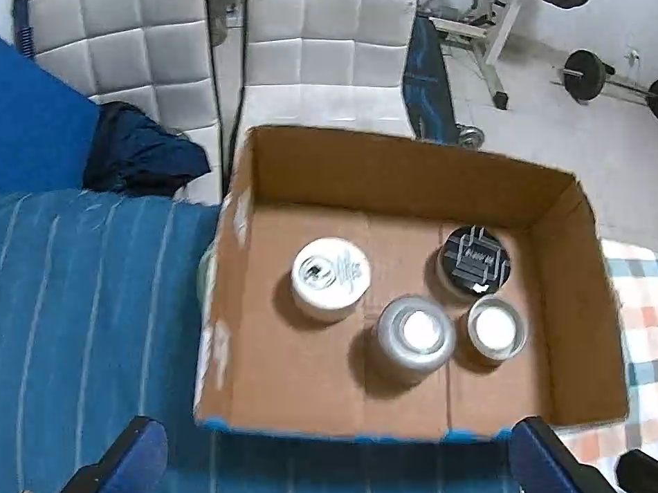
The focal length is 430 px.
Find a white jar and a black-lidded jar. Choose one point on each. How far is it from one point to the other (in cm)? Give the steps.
White jar: pixel (331, 276), depth ≈ 37.1 cm
Black-lidded jar: pixel (475, 257), depth ≈ 40.8 cm
Difference across the image ≈ 14.5 cm
Depth difference = 40.8 - 37.1 = 3.7 cm
Total distance = √(difference across the image² + depth difference²) = √(14.5² + 3.7²) = 15.0 cm
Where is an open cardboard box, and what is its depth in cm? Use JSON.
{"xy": [576, 311], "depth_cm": 37.2}
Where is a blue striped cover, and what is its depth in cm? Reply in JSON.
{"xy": [22, 311], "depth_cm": 34.2}
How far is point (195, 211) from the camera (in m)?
0.43
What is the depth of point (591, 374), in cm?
33.7
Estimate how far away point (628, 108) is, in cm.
194.9
